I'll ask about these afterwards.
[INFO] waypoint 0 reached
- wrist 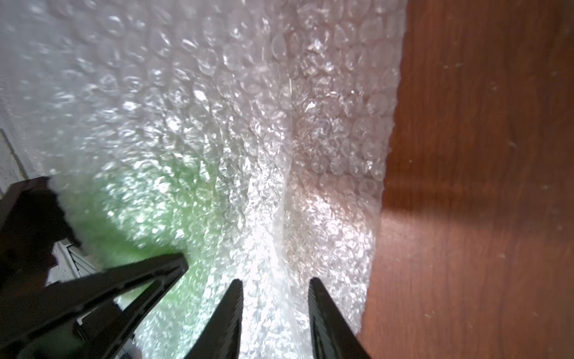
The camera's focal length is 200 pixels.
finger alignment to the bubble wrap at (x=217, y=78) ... Left 3 cm, up 8 cm.
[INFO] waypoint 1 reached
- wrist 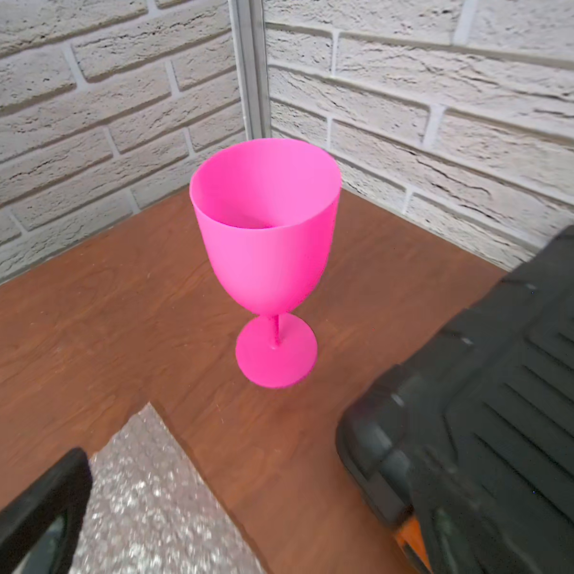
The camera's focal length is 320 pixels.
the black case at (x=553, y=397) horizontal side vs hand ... Right.
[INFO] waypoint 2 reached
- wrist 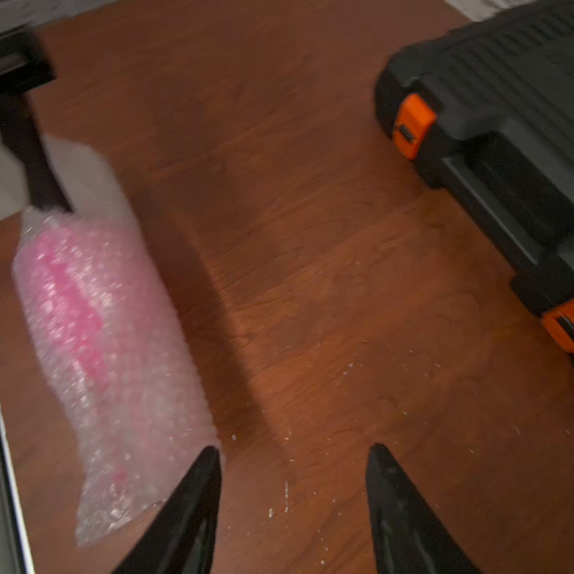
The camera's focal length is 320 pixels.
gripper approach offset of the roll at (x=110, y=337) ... 10 cm.
